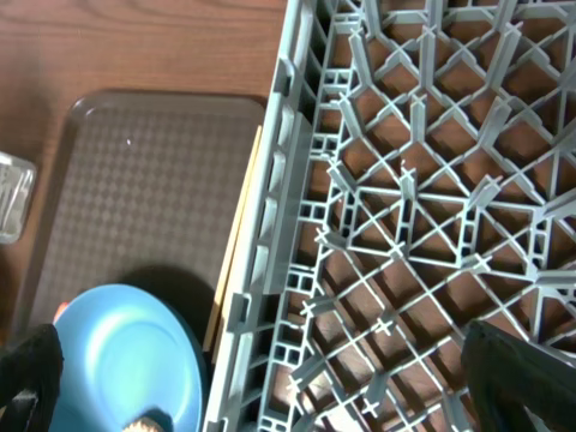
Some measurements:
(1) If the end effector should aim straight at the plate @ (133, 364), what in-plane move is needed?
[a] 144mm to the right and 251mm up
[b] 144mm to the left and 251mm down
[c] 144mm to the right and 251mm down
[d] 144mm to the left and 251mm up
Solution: [b] 144mm to the left and 251mm down
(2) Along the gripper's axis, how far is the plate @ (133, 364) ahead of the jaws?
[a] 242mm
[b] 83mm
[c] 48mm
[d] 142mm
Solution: [a] 242mm
